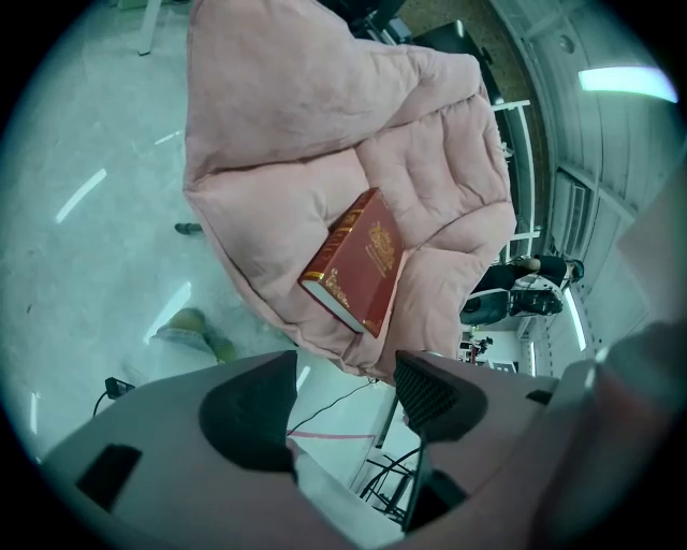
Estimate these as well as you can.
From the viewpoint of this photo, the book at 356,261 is 25.4 cm away.
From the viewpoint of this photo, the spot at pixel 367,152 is 34.6 cm away.
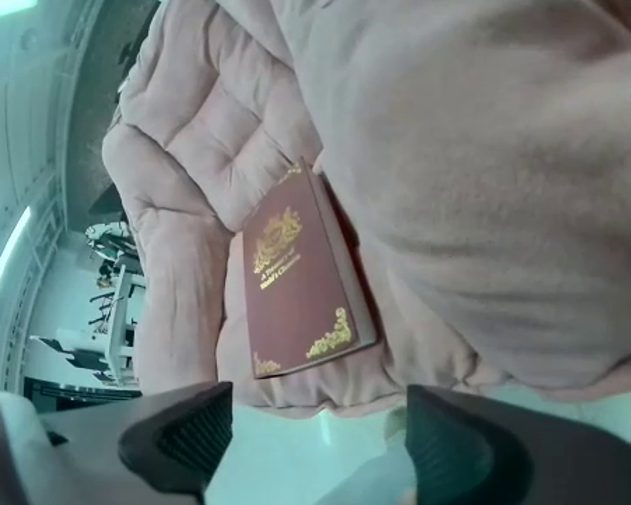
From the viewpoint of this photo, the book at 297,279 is 22.5 cm away.
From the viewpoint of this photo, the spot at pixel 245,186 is 43.3 cm away.
